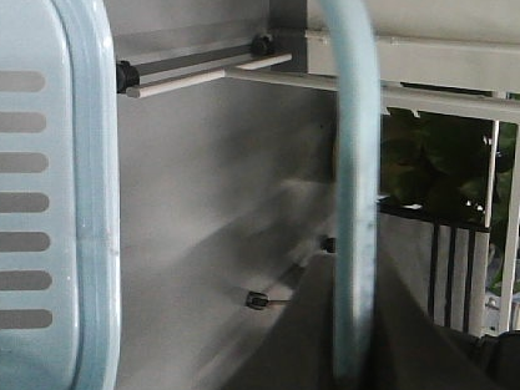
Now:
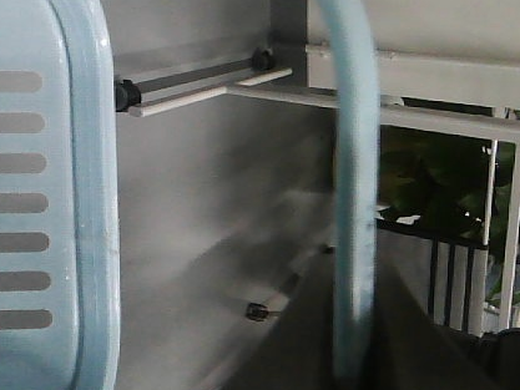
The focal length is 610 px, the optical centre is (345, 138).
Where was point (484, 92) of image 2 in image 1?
[486, 77]
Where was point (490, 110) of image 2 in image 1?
[491, 93]
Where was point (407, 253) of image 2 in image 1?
[408, 237]
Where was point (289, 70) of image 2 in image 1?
[289, 55]
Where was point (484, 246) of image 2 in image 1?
[485, 228]
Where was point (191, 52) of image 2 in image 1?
[189, 36]
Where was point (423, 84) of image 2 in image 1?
[423, 68]
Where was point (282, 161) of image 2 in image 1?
[282, 149]
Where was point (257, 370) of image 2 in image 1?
on the gripper
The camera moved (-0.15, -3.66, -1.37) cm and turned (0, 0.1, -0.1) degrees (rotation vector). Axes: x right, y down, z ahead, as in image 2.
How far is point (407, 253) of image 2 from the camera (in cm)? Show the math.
Match in image 1: (408, 237)
Lens distortion: small
Without the rotation = (408, 237) rotated by (0, -0.1, 0.1) degrees = (407, 237)
Shift in y = 237 − 253 = -16 px
Pixels from centre = 237 − 138 = 99 px
Depth = (focal length × move down − pixels from centre × move ahead) ÷ shift = (610 × (-3.66) − 99 × (-1.37)) ÷ (-16) = (-2232.6 − (-135.63)) ÷ (-16) = -2096.97 ÷ (-16) = 131.1 cm
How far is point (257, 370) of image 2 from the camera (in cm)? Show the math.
Match in image 1: it moves with the camera, so can't triangulate
Estimated depth ≈ 7.6 cm
